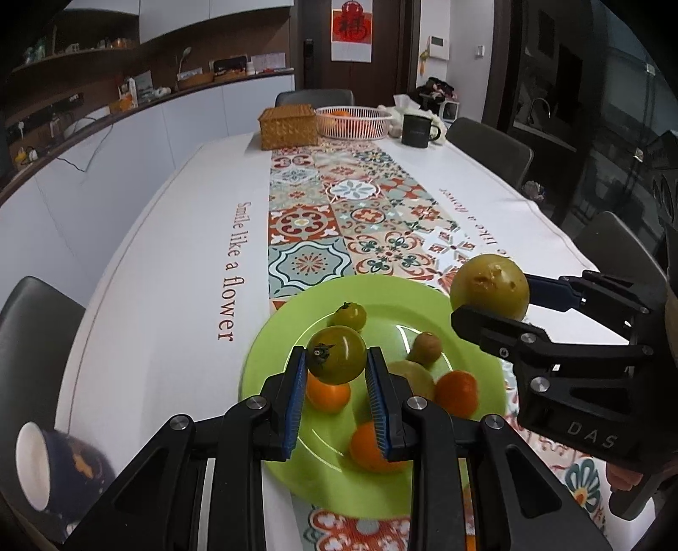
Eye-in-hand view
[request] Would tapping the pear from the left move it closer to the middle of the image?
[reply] No
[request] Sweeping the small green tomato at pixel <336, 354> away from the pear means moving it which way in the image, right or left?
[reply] Left
